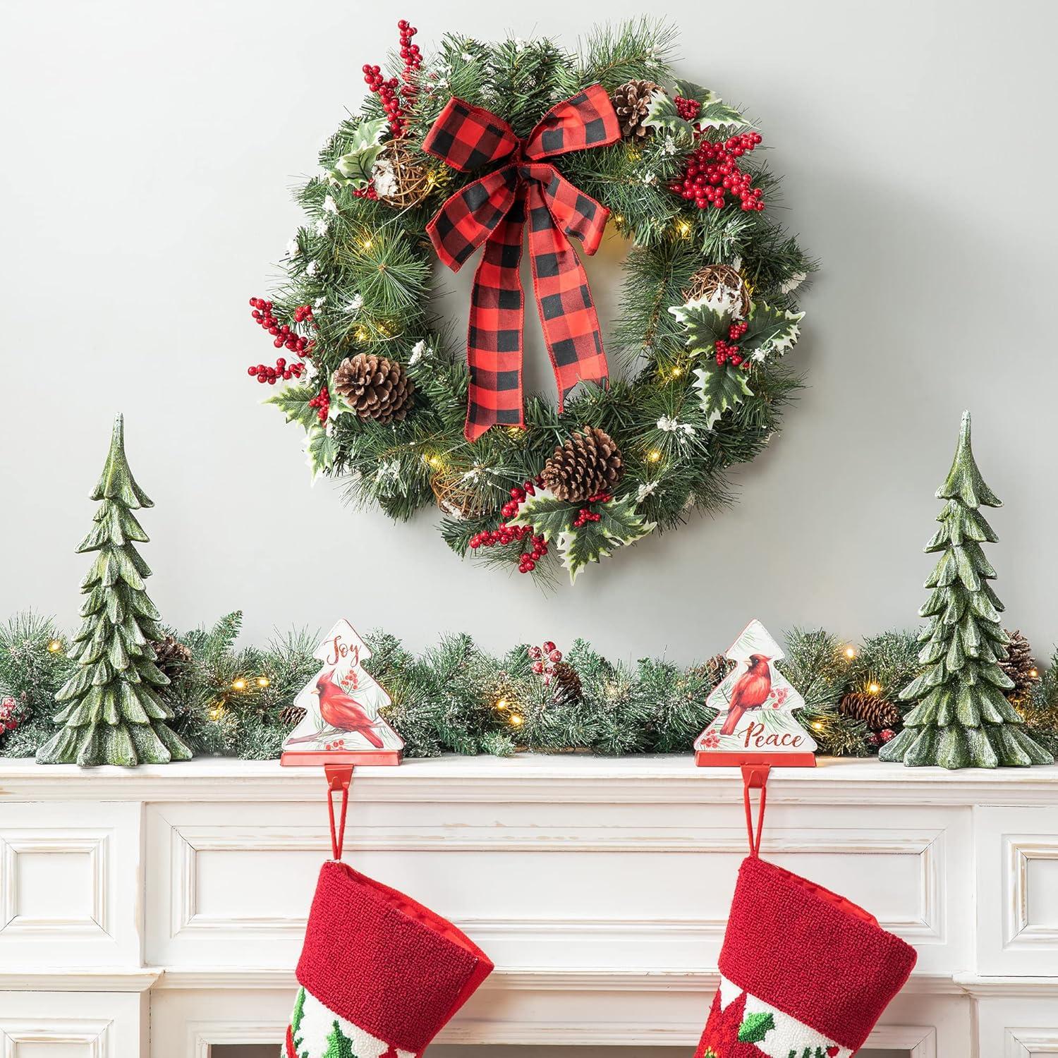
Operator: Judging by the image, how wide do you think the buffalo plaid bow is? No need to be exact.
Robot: 0.2 metres
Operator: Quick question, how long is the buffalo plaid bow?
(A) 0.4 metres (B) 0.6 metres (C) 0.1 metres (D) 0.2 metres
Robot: A
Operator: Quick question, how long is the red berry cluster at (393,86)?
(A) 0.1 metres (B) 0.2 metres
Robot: B
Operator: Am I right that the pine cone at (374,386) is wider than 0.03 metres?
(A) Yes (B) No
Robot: A
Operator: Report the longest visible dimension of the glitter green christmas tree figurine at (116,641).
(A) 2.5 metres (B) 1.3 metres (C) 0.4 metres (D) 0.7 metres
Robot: C
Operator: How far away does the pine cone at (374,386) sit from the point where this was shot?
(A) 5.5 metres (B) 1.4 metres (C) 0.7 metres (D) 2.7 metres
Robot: B
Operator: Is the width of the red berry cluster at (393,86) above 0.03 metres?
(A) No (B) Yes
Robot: B
